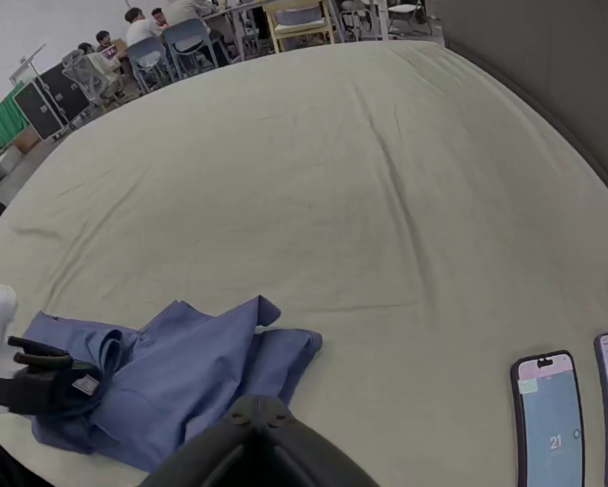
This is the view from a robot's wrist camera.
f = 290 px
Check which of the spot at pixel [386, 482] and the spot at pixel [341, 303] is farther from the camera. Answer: The spot at pixel [341, 303]
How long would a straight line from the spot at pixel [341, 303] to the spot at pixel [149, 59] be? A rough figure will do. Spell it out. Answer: Three hundred sixty-six centimetres
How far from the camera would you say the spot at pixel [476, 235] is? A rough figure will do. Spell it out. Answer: Thirty-two centimetres
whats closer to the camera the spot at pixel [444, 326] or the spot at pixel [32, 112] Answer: The spot at pixel [444, 326]
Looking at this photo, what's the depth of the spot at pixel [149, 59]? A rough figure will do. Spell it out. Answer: Two hundred sixty-one centimetres
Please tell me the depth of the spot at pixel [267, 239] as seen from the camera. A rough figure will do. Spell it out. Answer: Thirty-seven centimetres
